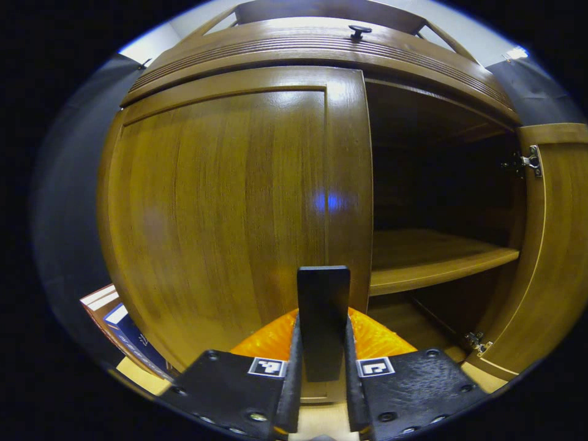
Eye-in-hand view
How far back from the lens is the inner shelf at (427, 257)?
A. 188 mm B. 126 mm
A. 188 mm

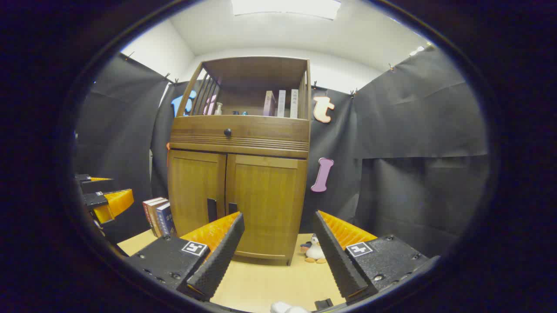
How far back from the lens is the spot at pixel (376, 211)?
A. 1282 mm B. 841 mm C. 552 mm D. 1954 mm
B. 841 mm

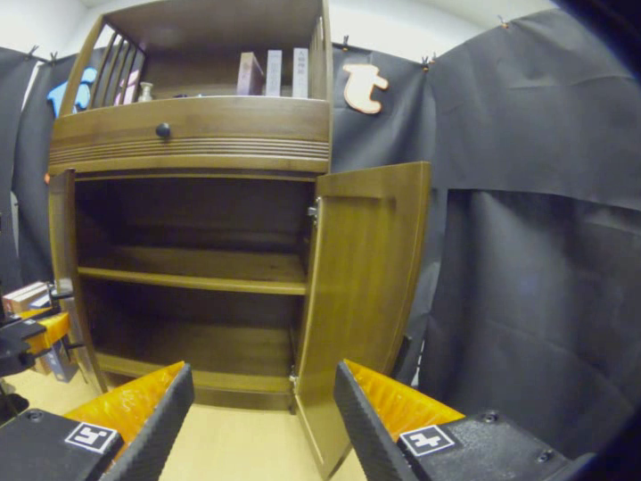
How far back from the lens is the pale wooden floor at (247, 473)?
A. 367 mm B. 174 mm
A. 367 mm

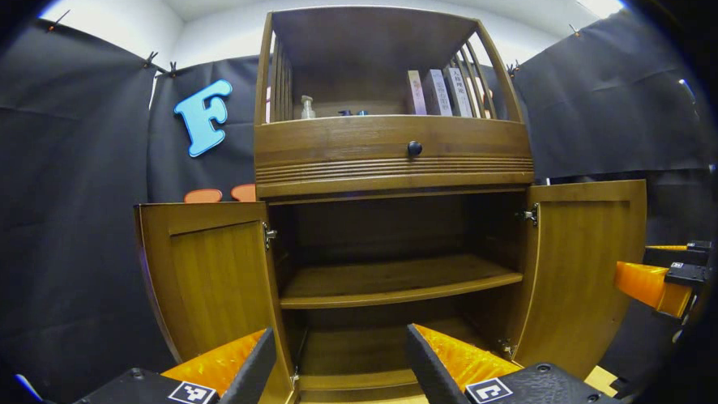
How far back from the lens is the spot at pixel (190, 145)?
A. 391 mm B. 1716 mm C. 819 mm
C. 819 mm

